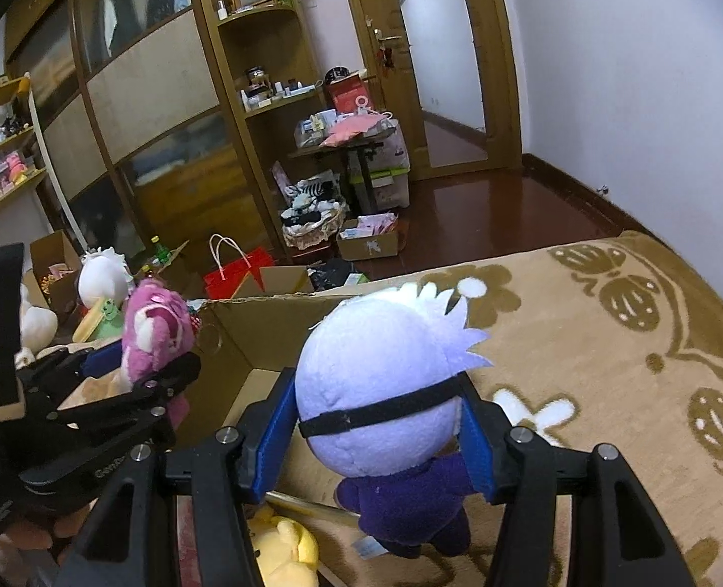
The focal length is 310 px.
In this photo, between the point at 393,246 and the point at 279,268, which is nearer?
the point at 279,268

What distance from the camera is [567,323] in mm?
270

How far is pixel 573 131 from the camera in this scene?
1.17 metres

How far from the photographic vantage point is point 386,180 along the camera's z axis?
1408mm

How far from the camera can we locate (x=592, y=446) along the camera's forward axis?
0.559 feet

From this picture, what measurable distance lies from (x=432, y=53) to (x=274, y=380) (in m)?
1.88

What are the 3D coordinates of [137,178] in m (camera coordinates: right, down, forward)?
(-1.107, -0.561, 1.156)

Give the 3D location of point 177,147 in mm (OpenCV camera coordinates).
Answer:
(-851, -672, 1134)

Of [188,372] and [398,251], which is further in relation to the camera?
[398,251]

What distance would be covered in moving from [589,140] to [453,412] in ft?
5.44

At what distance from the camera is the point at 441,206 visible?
1.54 meters

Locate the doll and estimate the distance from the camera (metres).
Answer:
(384, 404), 0.086 metres

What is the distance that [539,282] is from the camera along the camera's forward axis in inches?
12.83

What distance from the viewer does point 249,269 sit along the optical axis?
87.1 cm

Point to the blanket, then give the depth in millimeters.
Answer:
(601, 344), 236 millimeters

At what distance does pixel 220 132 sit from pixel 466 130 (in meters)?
1.42

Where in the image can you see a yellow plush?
(284, 565)

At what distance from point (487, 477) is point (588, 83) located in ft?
5.43

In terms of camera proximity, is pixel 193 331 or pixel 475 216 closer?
pixel 193 331

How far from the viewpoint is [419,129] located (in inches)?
63.59
